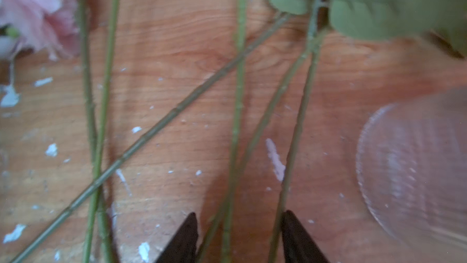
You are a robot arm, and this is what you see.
1. Suppose this picture is shown in a mirrored, selfie-style preview. Does the thin green flower stems @ (x=238, y=105) appear on the right or left side of the frilly pink bloom @ (x=38, y=10)?
Left.
2. Is the gripper's right side, from the camera's view, the side facing the frilly pink bloom @ (x=38, y=10)?
No.
3. Once the picture is rotated 180 degrees, which would have the larger top-origin y pixel value, the thin green flower stems @ (x=238, y=105) or the frilly pink bloom @ (x=38, y=10)?
The frilly pink bloom.
4. In a coordinate system for this image where y increases upward, would the thin green flower stems @ (x=238, y=105) get a higher y value than the frilly pink bloom @ (x=38, y=10)?
No.
